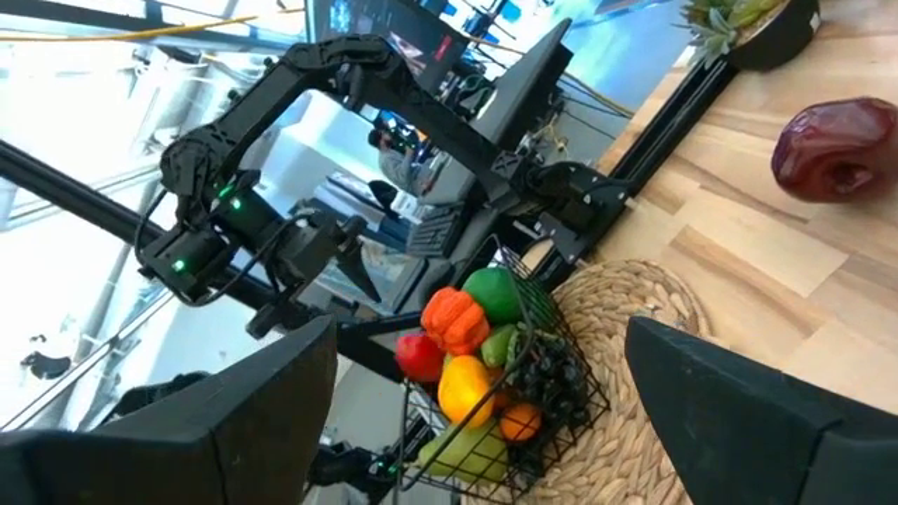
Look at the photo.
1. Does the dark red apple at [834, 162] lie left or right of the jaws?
right
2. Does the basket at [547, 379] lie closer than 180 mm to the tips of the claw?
no
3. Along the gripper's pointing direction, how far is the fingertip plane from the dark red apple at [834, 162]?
217 mm
